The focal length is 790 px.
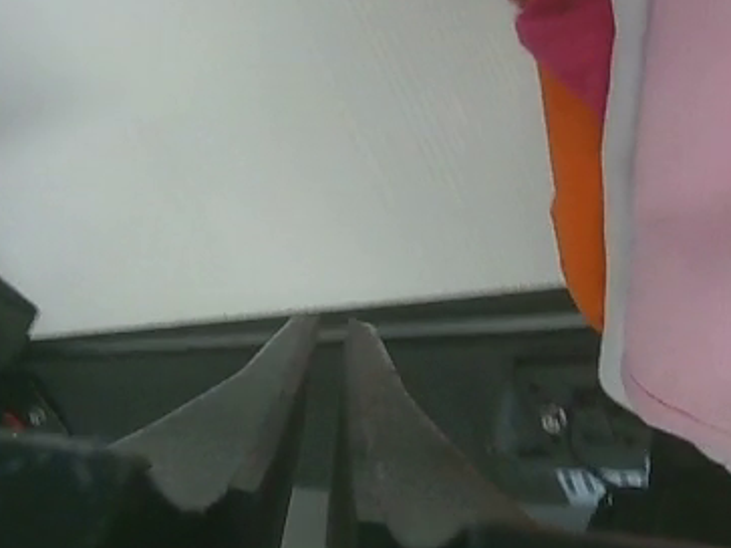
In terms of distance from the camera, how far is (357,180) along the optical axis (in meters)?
0.404

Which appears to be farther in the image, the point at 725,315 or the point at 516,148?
the point at 516,148

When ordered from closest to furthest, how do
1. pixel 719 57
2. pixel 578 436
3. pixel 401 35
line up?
pixel 719 57, pixel 401 35, pixel 578 436

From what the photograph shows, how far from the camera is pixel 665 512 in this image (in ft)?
0.994

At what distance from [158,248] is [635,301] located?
13.57 inches

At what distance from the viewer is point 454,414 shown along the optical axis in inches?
19.88

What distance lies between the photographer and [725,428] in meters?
0.200

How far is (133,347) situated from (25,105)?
20.3 cm

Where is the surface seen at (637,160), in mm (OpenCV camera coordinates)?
(63, -26, 182)

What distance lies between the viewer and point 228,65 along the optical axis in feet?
1.232

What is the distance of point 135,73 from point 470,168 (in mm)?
178

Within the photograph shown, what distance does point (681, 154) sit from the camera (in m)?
0.171

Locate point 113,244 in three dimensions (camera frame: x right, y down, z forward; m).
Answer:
(-0.161, -0.019, 0.496)

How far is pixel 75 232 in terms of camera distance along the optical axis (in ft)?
1.630

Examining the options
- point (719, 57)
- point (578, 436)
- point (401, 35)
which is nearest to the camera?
point (719, 57)

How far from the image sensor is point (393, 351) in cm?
48.4

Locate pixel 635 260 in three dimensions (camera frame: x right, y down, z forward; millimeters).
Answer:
(67, -4, 200)

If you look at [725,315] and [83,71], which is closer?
[725,315]

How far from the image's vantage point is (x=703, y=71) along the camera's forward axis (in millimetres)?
158

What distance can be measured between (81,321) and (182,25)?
280 mm

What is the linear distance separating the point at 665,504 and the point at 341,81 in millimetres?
223

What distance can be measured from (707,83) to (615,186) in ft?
0.133

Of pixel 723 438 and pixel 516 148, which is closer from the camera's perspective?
pixel 723 438
